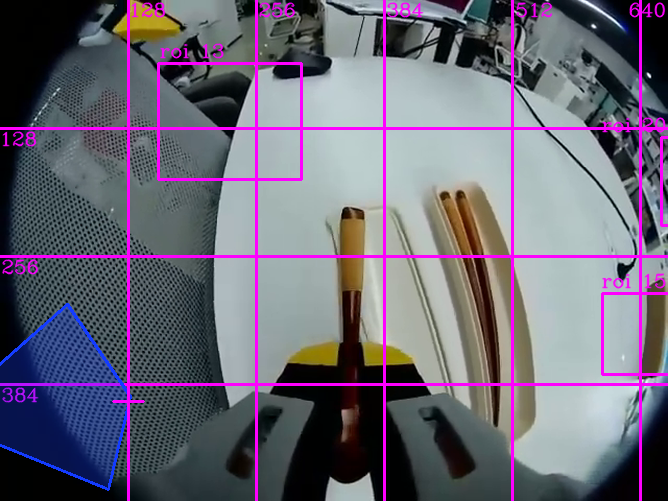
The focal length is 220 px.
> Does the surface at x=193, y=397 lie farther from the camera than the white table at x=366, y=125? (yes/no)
no
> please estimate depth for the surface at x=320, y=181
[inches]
Around 7.7in.
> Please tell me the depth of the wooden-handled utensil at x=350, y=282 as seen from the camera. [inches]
Roughly 5.2in.
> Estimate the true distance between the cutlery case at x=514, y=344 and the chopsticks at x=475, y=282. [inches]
Roughly 2.7in.
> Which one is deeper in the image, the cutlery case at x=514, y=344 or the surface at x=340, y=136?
The surface at x=340, y=136 is further away.
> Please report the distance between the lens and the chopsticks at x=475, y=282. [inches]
Close to 6.0in.
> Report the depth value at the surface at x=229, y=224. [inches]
Its depth is about 7.1in.
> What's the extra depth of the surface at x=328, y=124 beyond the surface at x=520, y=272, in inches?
Around 2.7in, I think.
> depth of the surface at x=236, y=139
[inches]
The camera is 8.9in from the surface at x=236, y=139.
